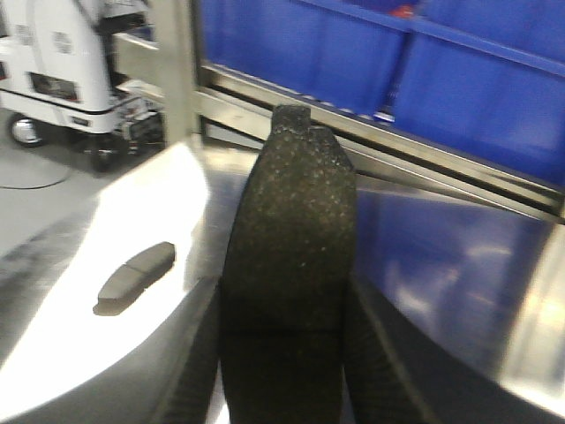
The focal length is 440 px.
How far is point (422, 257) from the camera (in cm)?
50.0
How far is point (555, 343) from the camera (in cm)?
40.6
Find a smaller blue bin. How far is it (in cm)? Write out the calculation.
Location: (483, 97)
Opposite edges: (472, 153), (506, 46)
Size in pixels = sqrt((506 - 472)**2 + (153 - 46)**2) = 112 px
Real size ~ 16.3 cm
Distance from the camera = focal length * real size / size in pixels = 440 * 16.3 / 112 = 64.0 cm
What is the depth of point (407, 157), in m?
0.67
